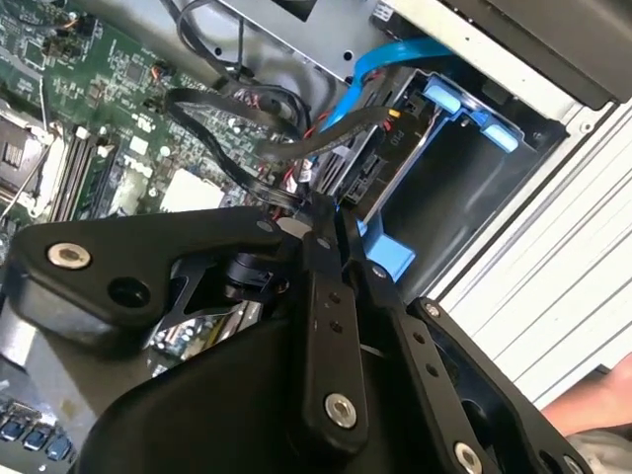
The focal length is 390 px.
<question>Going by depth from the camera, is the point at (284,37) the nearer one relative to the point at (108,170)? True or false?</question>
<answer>true</answer>
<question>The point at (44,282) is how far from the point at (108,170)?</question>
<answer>about 31.5 cm</answer>
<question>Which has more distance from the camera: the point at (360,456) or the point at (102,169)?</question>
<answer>the point at (102,169)</answer>
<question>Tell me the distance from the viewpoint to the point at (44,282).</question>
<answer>about 6.3 cm</answer>
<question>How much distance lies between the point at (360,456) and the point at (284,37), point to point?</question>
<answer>about 21.1 cm</answer>
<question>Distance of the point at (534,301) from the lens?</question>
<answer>about 38.0 cm</answer>
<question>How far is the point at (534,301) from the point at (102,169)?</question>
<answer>about 41.9 cm</answer>
